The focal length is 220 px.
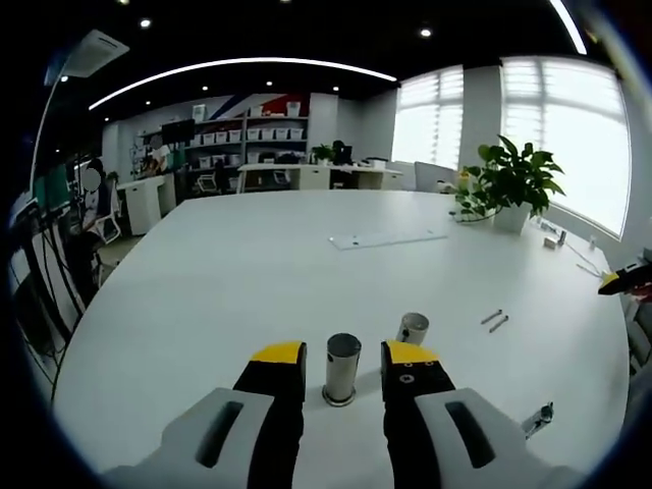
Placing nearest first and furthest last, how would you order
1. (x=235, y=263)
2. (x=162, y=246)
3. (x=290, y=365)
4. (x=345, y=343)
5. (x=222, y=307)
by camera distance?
(x=290, y=365) → (x=345, y=343) → (x=222, y=307) → (x=235, y=263) → (x=162, y=246)

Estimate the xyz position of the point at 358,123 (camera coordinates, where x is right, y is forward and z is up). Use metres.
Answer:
(0.484, 5.045, 3.326)

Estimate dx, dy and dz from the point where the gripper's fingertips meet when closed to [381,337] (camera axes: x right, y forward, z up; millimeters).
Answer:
(38, 85, -30)

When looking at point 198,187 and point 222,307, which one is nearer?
point 222,307

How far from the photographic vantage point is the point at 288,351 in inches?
3.61

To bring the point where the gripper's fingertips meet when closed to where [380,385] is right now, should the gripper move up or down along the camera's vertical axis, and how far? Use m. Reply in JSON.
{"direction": "down", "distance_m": 0.053}

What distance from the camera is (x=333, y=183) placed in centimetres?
407.7

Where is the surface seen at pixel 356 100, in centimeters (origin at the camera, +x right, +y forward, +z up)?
(43.1, 476.2, 396.1)

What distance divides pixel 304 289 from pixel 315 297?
0.022m

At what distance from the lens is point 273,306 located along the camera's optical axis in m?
0.232

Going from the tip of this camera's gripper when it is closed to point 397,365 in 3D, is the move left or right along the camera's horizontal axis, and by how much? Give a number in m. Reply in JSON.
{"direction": "right", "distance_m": 0.022}

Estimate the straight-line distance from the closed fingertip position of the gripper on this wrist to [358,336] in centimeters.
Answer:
9.1

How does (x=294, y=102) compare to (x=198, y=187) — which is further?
(x=294, y=102)

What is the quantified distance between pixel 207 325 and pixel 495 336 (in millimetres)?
325

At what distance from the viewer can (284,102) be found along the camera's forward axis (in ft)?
14.347

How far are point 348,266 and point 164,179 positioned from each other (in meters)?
3.888

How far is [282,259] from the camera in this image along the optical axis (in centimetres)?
33.5

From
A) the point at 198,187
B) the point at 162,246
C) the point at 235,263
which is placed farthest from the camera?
the point at 198,187

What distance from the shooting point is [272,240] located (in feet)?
1.298

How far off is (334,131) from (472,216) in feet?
16.846

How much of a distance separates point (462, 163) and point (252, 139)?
174.12 inches

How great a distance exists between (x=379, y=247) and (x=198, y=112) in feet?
19.150

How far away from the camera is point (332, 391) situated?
0.128m

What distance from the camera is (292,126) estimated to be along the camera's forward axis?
452.9 centimetres

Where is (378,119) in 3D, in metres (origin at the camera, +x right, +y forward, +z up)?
(0.884, 4.259, 2.959)

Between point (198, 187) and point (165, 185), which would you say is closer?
point (165, 185)

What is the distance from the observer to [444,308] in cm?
24.4
